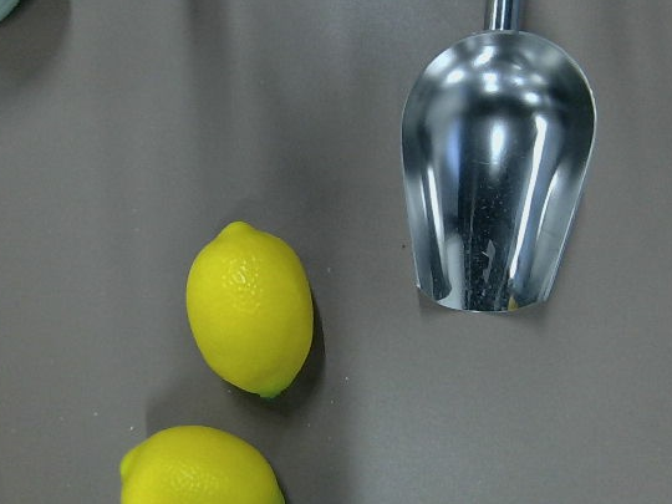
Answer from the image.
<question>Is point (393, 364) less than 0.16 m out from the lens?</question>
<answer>no</answer>
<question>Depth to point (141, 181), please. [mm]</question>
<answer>355 mm</answer>
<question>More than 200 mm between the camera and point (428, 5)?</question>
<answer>yes</answer>
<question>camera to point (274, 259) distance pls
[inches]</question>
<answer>11.6 in</answer>
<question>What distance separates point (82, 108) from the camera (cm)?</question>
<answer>36.0 cm</answer>
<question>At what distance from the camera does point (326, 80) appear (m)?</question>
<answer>0.341 m</answer>
